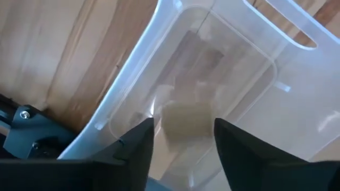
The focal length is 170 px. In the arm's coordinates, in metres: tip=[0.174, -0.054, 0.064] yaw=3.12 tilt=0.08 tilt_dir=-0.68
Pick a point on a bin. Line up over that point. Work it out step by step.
Bin: pixel (133, 91)
Going straight down, the gripper lands at: (185, 92)
Error right in the image: about -0.058 m
Error up in the image: about 0.002 m
Image right, in the arm's axes = (cos(yaw), sin(yaw)) = (cos(3.12), sin(3.12)) = (-1.000, 0.022)
Image up, in the arm's axes = (-sin(yaw), cos(yaw)) = (-0.022, -1.000)
Move = error right * image right + error up * image up = -0.058 * (-1.000, 0.022) + 0.002 * (-0.022, -1.000) = (0.058, -0.003) m
Target = tip + move = (0.174, -0.054) + (0.058, -0.003) = (0.232, -0.057) m
Distance to move = sqrt(0.058^2 + (-0.003)^2) = 0.058 m
Lined up already (within 0.02 m)? 0.058 >= 0.02, so no
